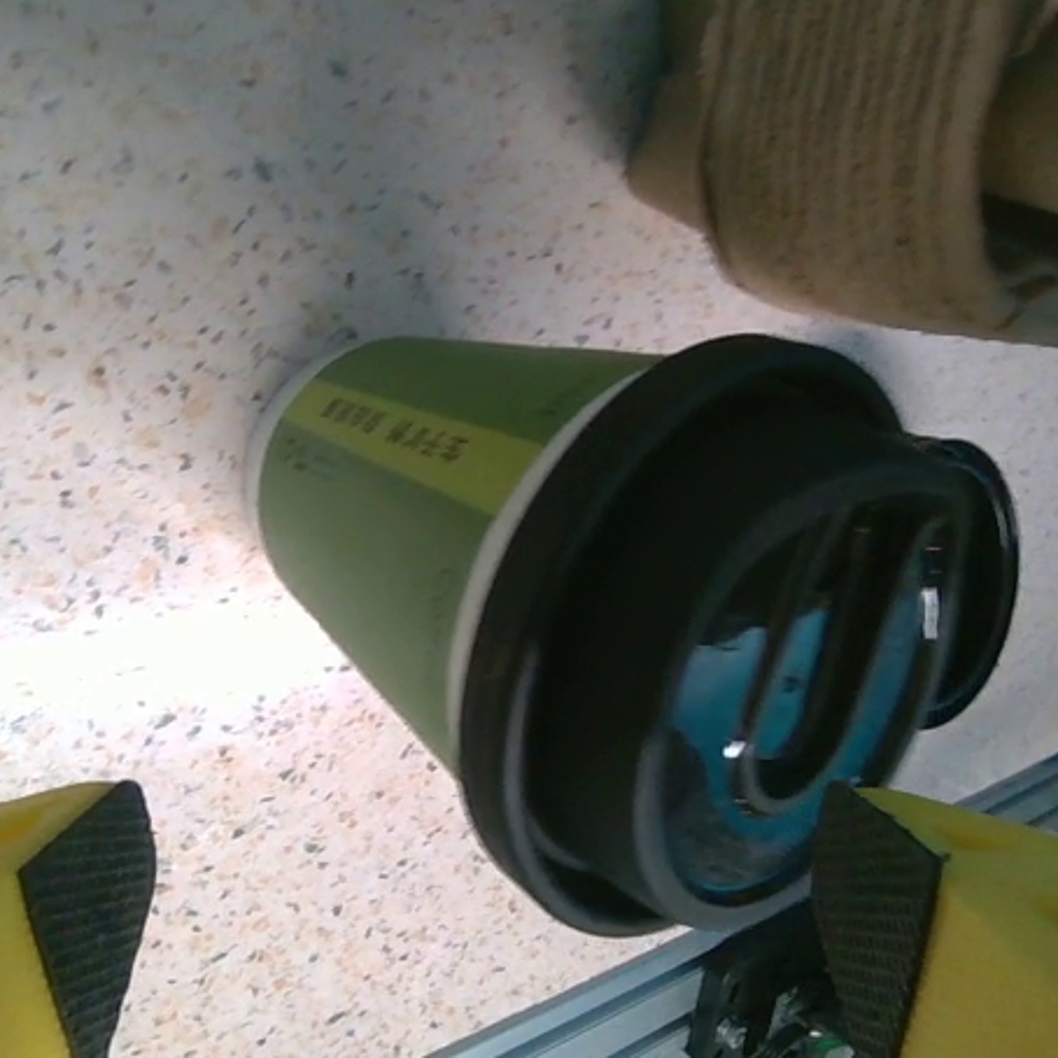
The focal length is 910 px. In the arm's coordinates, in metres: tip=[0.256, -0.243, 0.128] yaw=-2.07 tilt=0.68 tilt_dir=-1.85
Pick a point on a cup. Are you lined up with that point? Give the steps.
Cup: pixel (388, 511)
Where the gripper would land, going straight down: (122, 516)
Gap right in the image: about 0.020 m
Gap up in the image: about 0.017 m
Image right, in the arm's axes = (cos(yaw), sin(yaw)) = (cos(-2.07), sin(-2.07)) = (-0.479, -0.878)
Image up, in the arm's axes = (-sin(yaw), cos(yaw)) = (0.878, -0.479)
Move = gap right * image right + gap up * image up = 0.020 * (-0.479, -0.878) + 0.017 * (0.878, -0.479) = (0.005, -0.026) m
New position = tip + move = (0.256, -0.243) + (0.005, -0.026) = (0.261, -0.269) m
Distance to move = sqrt(0.005^2 + (-0.026)^2) = 0.026 m
Lined up (within 0.02 m)? 0.026 >= 0.02, so no
